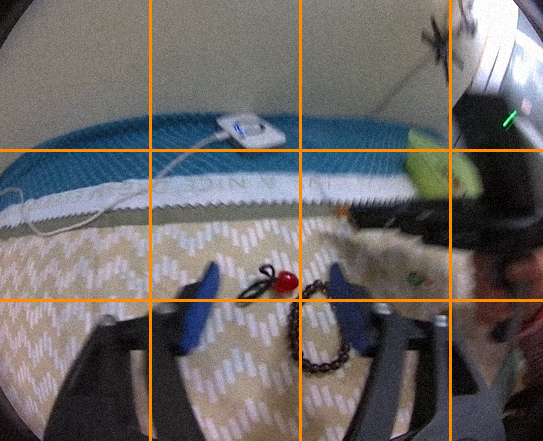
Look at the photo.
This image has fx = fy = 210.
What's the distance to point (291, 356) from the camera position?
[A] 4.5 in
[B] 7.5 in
A
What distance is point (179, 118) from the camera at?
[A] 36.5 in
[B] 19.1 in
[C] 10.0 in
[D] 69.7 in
C
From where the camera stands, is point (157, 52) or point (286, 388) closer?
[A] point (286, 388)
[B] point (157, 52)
A
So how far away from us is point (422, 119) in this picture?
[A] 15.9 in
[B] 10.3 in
A
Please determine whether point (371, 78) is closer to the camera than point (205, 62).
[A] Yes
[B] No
B
